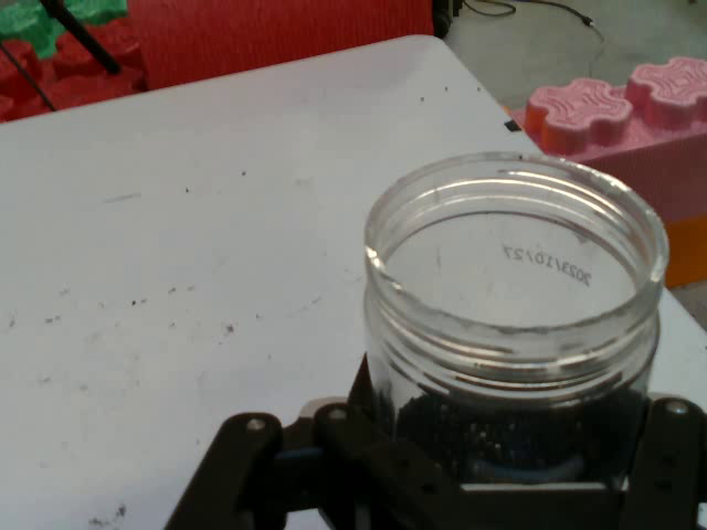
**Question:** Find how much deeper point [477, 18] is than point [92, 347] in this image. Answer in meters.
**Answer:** 1.618

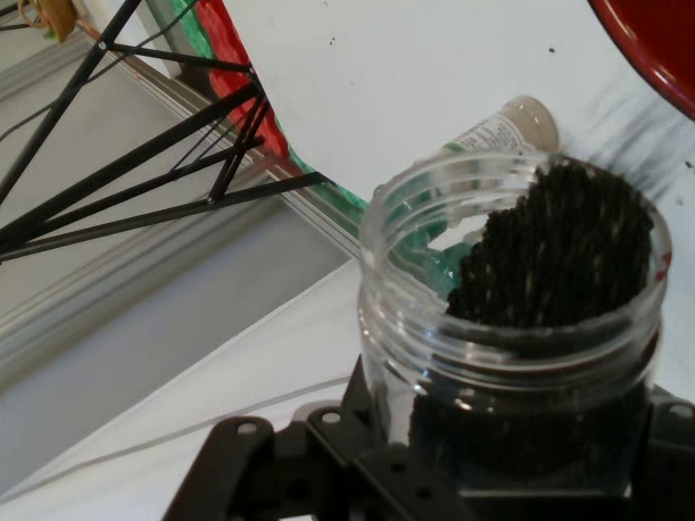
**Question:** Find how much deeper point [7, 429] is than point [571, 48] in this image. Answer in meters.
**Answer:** 0.670

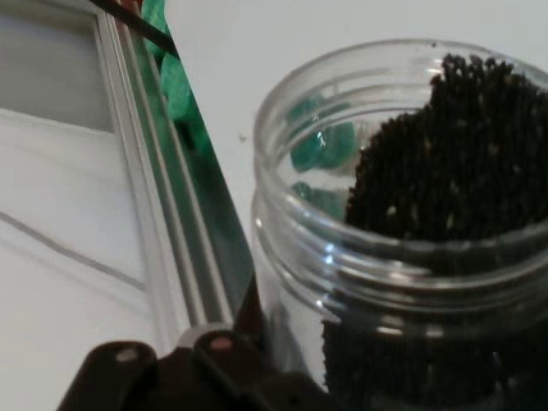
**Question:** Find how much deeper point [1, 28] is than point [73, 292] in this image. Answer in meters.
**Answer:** 0.302

